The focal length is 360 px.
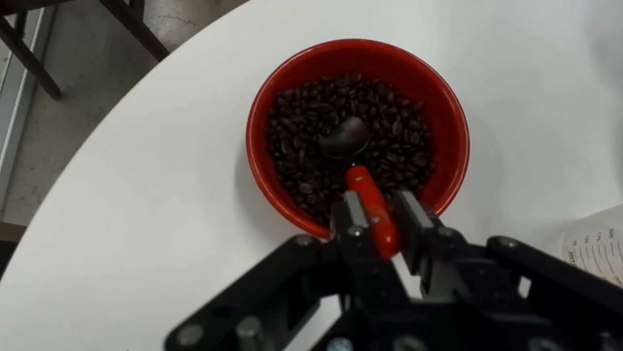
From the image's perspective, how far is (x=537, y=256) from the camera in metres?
0.12

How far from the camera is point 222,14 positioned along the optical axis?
48.64 inches

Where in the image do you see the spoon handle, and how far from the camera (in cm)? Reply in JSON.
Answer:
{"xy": [370, 200], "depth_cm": 16.8}

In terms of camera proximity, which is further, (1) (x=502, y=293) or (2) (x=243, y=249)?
(2) (x=243, y=249)

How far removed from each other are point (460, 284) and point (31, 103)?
139.8 cm

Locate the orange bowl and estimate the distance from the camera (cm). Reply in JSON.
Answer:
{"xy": [455, 146], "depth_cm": 26.1}

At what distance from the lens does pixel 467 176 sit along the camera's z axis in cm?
31.0

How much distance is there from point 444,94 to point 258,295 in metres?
0.23

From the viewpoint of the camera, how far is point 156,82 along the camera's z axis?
1.114 ft

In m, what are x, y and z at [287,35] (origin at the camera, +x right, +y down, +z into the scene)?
(-0.023, -0.140, 0.356)

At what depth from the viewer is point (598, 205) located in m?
0.30

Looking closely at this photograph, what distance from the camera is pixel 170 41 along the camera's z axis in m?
1.21

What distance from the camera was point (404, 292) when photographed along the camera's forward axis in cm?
9.2

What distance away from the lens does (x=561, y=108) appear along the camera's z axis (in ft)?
1.07

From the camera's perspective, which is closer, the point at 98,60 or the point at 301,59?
the point at 301,59

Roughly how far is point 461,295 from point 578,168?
28.7cm

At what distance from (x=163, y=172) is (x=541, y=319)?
0.30 meters

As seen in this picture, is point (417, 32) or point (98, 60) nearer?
point (417, 32)

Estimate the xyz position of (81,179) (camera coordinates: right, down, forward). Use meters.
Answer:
(-0.198, 0.003, 0.310)
